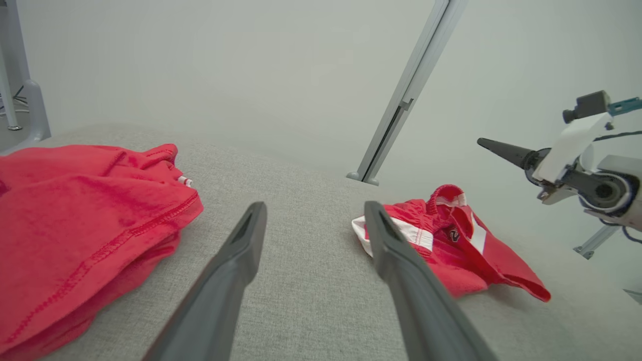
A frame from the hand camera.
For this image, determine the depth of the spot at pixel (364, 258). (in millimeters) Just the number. 270
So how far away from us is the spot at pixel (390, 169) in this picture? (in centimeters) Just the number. 79.3
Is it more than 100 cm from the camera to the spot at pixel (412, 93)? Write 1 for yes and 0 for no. 0
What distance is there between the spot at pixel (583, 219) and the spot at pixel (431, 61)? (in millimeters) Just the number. 882
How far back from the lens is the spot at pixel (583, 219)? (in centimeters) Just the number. 89.5
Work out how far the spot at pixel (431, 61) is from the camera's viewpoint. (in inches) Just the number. 24.8
